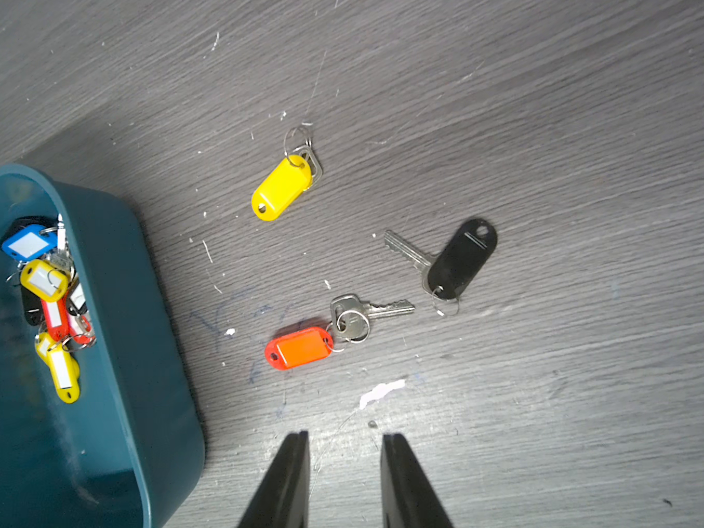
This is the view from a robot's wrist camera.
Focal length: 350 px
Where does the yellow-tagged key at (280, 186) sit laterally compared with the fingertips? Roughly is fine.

Left: 2 inches

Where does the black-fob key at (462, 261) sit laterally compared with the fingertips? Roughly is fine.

Right: 2 inches

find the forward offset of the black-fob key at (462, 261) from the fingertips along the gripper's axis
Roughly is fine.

About 5 inches

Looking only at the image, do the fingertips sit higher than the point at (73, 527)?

Yes

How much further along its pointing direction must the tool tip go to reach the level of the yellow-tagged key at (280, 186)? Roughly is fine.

About 6 inches

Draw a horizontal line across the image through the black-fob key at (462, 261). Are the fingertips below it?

Yes

